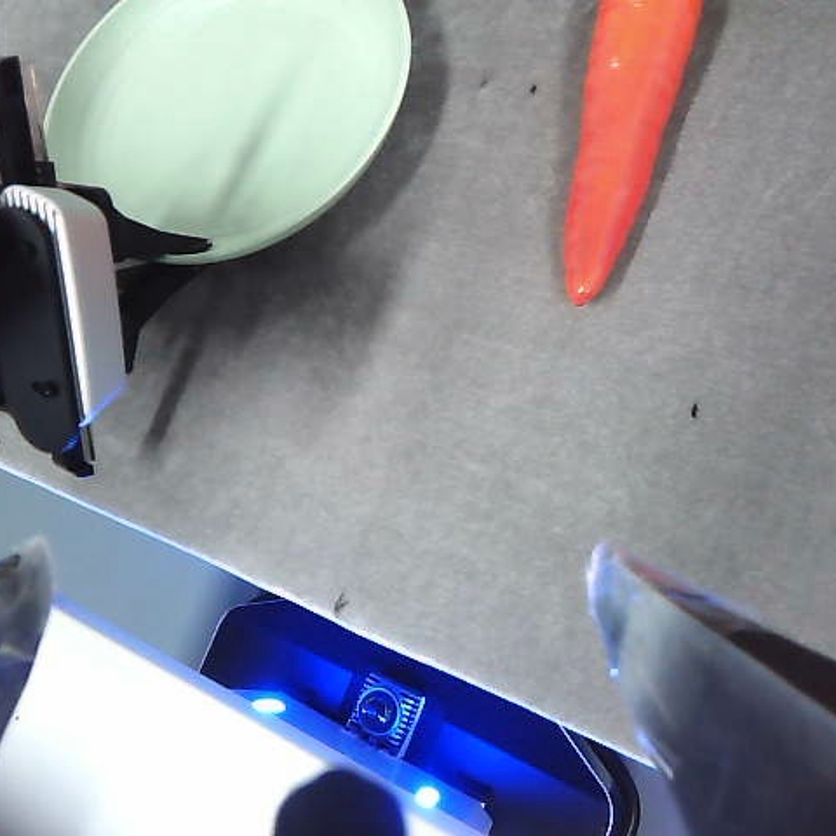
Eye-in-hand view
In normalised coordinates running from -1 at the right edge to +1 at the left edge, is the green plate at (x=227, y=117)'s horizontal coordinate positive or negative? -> positive
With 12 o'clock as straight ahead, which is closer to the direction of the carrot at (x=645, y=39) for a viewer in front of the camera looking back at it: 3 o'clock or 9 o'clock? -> 9 o'clock
